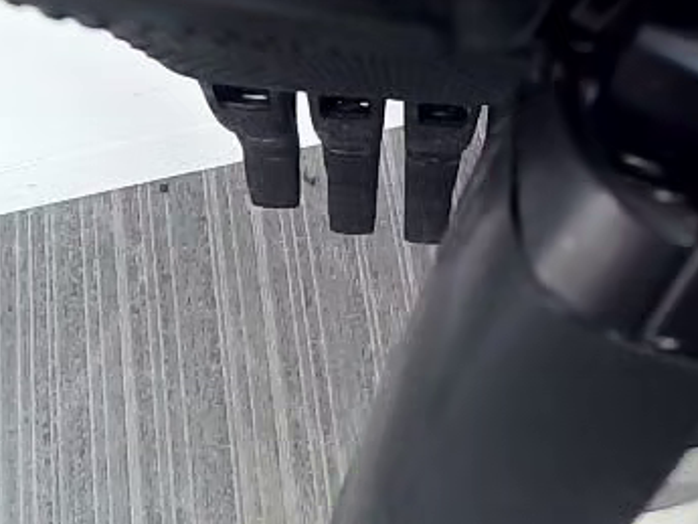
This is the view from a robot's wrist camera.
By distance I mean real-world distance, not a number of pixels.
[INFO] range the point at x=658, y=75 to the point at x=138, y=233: 81.5 centimetres
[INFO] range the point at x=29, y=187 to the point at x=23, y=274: 11.0 centimetres
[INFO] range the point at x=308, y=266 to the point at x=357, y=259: 5.9 centimetres
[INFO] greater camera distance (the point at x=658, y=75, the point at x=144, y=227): The point at x=144, y=227
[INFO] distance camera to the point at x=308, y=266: 73.9 centimetres
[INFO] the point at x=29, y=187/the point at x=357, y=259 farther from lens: The point at x=29, y=187
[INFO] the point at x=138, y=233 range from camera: 81.5 centimetres
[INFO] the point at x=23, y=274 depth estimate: 85.3 centimetres
